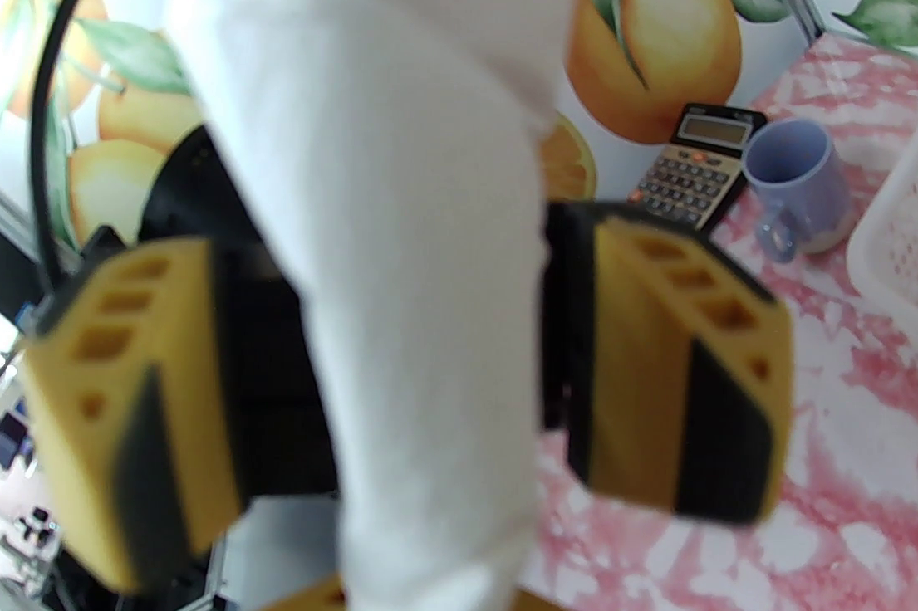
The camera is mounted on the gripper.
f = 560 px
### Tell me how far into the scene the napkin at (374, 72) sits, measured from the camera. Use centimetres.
5.1 cm.

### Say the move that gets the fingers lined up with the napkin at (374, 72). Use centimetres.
Left by 0.7 cm / up by 8.4 cm.

